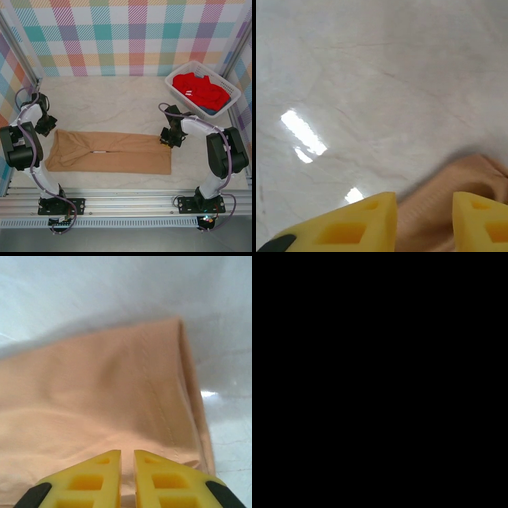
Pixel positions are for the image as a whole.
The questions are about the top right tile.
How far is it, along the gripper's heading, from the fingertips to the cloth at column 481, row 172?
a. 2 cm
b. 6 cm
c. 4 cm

c.

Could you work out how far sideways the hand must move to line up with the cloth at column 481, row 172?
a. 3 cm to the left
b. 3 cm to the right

b.

